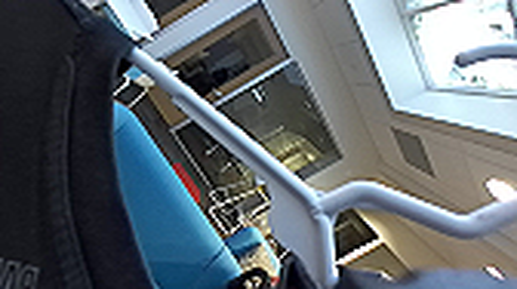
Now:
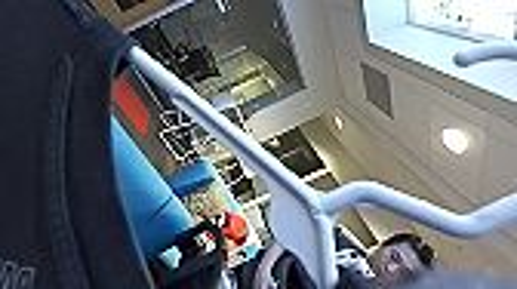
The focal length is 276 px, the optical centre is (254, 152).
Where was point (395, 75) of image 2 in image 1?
[425, 135]
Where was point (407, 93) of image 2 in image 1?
[442, 151]
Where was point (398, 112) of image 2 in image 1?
[438, 170]
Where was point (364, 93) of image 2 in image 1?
[401, 156]
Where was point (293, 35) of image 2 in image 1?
[324, 112]
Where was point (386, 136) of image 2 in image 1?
[433, 196]
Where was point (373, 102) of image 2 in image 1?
[412, 164]
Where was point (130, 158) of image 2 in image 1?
[198, 220]
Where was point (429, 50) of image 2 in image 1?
[452, 110]
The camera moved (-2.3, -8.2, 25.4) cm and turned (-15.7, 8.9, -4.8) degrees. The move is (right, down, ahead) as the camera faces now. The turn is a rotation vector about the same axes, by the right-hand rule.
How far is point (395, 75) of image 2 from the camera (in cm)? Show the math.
In image 1: (425, 135)
Lens distortion: small
Corrected for the turn = (425, 135) rotated by (15.7, -8.9, 4.8) degrees = (381, 73)
Disparity in x = 381 - 395 = -14 px
Pixels from centre = 381 - 254 = 127 px
Depth = (focal length * move right - pixels from centre * move ahead) / disparity = (276 * (-2.3) - 127 * 25.4) / (-14) = (-634.8 - 3225.8) / (-14) = -3860.6 / (-14) = 275.8 cm
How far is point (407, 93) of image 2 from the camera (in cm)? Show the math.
In image 1: (442, 151)
Lens distortion: small
Corrected for the turn = (442, 151) rotated by (15.7, -8.9, 4.8) degrees = (392, 90)
Disparity in x = 392 - 407 = -15 px
Pixels from centre = 392 - 254 = 138 px
Depth = (focal length * move right - pixels from centre * move ahead) / disparity = (276 * (-2.3) - 138 * 25.4) / (-15) = (-634.8 - 3505.2) / (-15) = -4140 / (-15) = 276.0 cm
